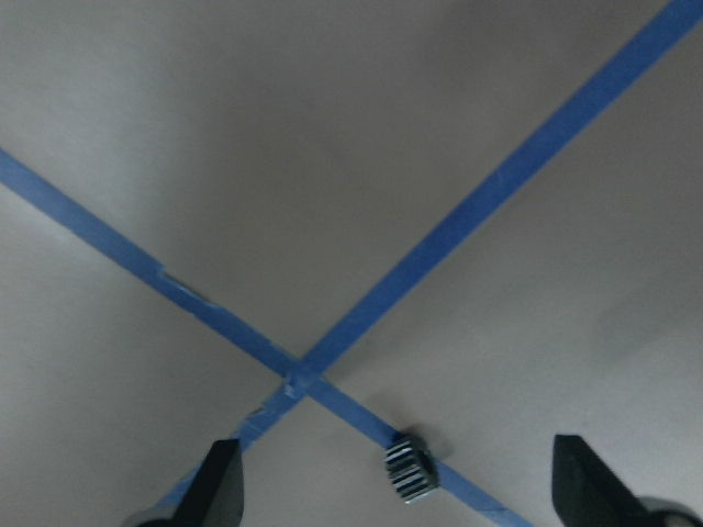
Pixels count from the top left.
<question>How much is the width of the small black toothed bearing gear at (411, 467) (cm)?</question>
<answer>1.8 cm</answer>
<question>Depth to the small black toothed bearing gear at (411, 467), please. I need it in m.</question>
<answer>0.188 m</answer>
